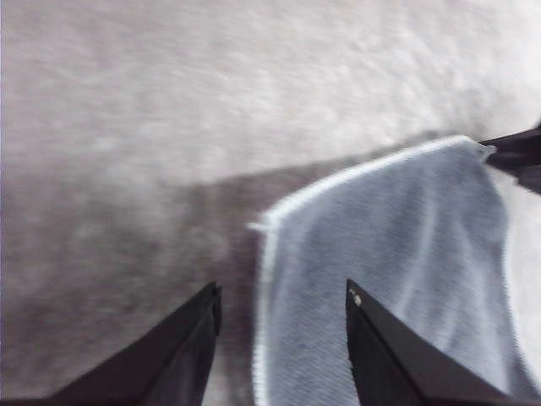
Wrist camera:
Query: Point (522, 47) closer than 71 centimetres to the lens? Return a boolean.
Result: True
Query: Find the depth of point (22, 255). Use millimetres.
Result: 100 millimetres.
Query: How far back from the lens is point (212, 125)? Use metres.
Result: 0.141 metres.
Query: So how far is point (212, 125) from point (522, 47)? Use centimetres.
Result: 38.7 centimetres.
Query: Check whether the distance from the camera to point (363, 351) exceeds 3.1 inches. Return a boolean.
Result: True
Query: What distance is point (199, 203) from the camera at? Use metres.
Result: 0.134 metres.
